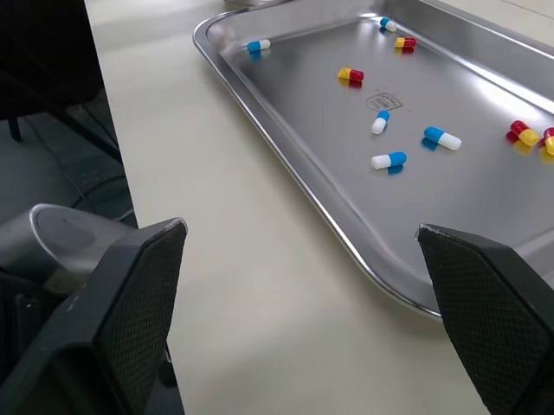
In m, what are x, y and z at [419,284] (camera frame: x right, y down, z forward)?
(0.051, 0.027, 0.120)

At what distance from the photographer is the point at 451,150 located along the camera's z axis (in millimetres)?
201

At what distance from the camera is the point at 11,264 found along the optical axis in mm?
296

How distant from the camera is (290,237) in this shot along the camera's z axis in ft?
0.548

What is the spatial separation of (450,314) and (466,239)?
0.020 meters

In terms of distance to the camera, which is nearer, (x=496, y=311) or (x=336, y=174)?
(x=496, y=311)

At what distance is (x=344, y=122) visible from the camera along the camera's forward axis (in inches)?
8.83

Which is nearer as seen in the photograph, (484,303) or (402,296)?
(484,303)

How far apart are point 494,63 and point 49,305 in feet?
1.303

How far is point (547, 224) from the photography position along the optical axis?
162 millimetres

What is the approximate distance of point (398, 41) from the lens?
0.284 meters

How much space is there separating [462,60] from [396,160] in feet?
0.497

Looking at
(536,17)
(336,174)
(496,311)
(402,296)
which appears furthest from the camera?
(536,17)

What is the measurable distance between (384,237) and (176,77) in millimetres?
221

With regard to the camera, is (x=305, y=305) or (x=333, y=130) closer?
(x=305, y=305)

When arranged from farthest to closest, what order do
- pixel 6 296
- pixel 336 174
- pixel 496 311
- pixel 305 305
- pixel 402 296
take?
pixel 6 296, pixel 336 174, pixel 305 305, pixel 402 296, pixel 496 311

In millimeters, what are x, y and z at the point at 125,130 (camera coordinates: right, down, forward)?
(-108, -56, 237)

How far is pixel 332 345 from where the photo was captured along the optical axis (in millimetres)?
131

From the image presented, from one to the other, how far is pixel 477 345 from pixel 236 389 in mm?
85

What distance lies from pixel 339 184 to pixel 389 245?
0.151ft

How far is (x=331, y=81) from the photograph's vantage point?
259 mm

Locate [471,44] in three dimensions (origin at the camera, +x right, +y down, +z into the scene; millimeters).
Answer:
(157, -134, 269)

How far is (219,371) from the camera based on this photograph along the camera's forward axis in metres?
0.127
